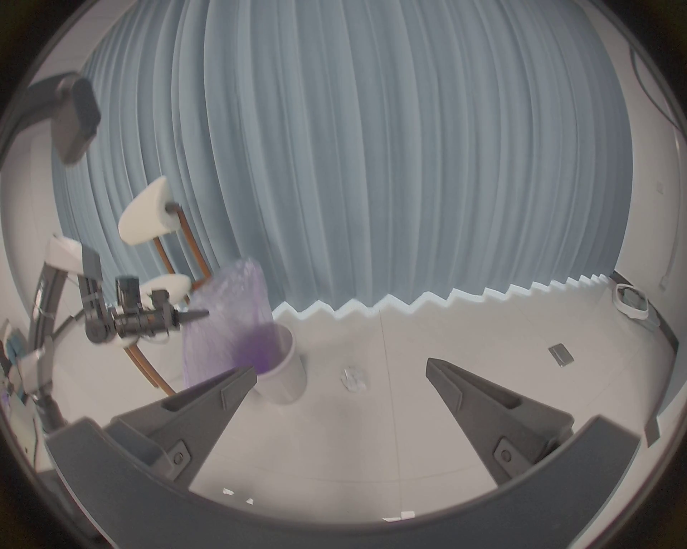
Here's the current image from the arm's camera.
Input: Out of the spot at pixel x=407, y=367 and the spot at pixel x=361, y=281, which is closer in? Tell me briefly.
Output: The spot at pixel x=407, y=367, it seems.
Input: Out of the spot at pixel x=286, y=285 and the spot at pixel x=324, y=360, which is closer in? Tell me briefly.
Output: The spot at pixel x=324, y=360, it seems.
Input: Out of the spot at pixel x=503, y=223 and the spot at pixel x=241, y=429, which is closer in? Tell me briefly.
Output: The spot at pixel x=241, y=429, it seems.
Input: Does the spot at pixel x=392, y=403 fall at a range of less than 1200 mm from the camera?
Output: yes
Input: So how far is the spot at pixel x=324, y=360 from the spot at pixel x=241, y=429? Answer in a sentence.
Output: I get 409 mm.
